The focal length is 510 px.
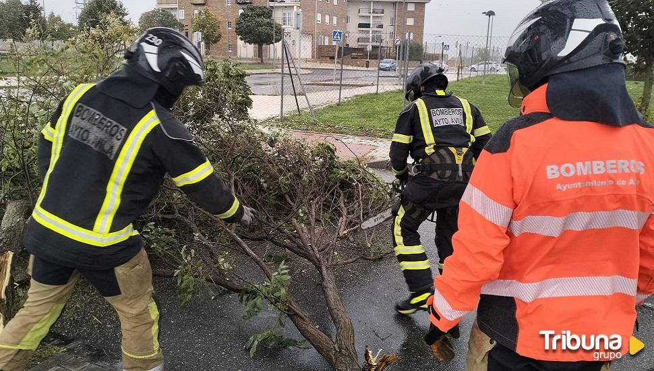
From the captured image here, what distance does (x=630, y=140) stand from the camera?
1566 millimetres

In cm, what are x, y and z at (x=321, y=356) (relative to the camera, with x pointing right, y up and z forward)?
(-3, -106, 313)

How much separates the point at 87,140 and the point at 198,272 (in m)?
1.41

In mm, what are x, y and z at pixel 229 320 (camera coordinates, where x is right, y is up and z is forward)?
(-700, -971, 3627)

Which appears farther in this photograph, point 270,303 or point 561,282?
point 270,303

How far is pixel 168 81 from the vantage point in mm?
2375

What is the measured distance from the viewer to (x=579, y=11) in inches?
62.1

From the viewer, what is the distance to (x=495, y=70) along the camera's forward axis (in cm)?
3450

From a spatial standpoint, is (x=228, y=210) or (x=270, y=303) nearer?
(x=228, y=210)

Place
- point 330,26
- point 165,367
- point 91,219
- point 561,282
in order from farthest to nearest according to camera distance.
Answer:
point 330,26 > point 165,367 > point 91,219 > point 561,282

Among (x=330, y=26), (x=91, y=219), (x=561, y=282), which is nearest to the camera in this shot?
(x=561, y=282)

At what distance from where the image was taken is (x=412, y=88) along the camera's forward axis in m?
3.74

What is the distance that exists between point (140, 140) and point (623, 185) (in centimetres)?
190

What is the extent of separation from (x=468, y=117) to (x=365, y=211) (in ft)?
4.88

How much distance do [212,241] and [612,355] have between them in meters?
3.20

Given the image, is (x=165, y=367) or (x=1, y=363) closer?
(x=1, y=363)

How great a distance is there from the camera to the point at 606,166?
1.52m

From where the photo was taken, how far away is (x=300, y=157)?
15.7 feet

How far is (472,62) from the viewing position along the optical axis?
3166 cm

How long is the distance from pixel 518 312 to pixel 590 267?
266 millimetres

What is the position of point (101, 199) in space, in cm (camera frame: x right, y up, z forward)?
(-101, -6, 227)

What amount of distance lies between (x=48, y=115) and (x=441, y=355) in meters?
3.24

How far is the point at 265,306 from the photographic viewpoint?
3818mm
